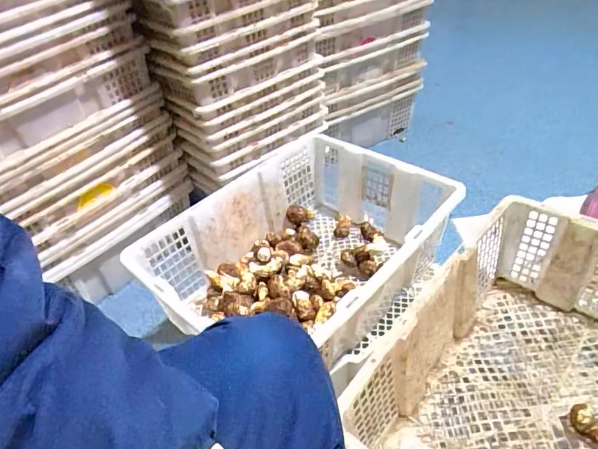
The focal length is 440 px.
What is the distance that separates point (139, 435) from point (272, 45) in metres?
0.878

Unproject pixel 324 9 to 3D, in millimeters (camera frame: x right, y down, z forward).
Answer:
(63, -527, 1086)

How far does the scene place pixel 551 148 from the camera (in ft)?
4.243

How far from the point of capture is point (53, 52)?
779 mm

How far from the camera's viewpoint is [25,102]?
2.558 feet

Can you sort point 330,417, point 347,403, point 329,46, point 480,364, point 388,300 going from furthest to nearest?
point 329,46, point 388,300, point 480,364, point 347,403, point 330,417

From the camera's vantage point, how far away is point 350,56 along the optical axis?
1.229 metres

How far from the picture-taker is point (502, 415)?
58.3 centimetres

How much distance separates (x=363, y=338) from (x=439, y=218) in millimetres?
227

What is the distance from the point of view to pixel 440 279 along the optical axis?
23.13 inches

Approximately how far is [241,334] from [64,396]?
145 mm

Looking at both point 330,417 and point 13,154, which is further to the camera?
point 13,154

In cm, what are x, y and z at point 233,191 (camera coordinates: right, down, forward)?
(-12.1, -6.1, 82.0)

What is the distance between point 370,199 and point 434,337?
0.336m

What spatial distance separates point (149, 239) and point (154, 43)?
469 mm

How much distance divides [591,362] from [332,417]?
48.3 cm

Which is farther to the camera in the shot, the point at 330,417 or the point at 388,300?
the point at 388,300

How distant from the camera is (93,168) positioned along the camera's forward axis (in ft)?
3.071

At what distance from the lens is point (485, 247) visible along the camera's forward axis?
0.674m

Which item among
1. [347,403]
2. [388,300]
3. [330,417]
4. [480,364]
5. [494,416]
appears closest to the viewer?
[330,417]

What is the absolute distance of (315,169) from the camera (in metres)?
0.966

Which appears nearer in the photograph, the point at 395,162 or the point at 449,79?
the point at 395,162

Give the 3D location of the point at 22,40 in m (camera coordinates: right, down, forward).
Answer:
(-0.454, -0.302, 0.728)
